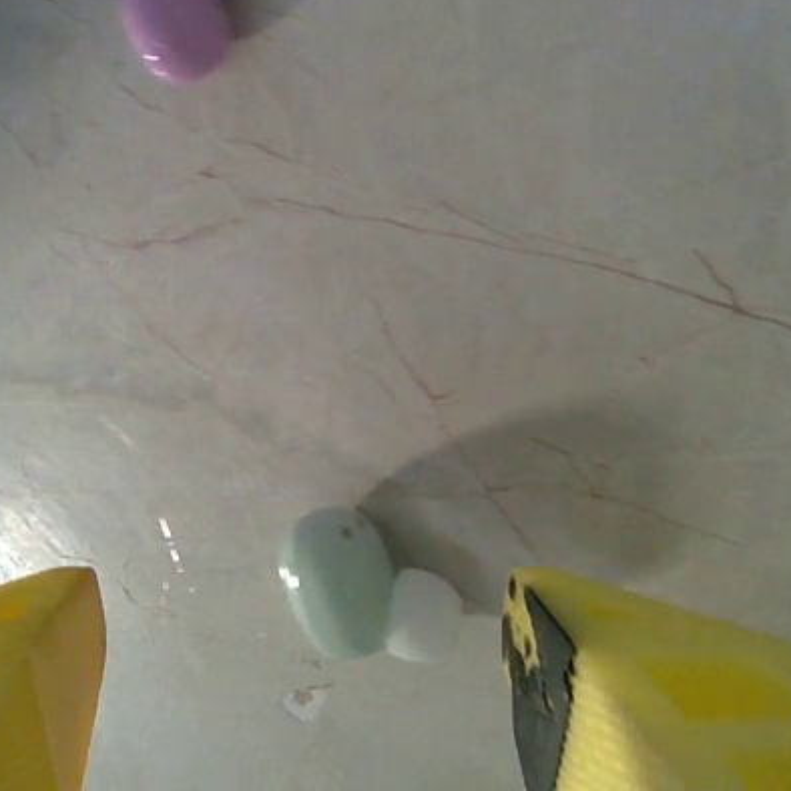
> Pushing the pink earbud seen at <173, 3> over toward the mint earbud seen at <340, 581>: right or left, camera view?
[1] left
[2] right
2
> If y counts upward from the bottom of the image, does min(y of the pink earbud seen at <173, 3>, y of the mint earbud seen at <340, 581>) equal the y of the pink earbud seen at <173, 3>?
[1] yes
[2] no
2
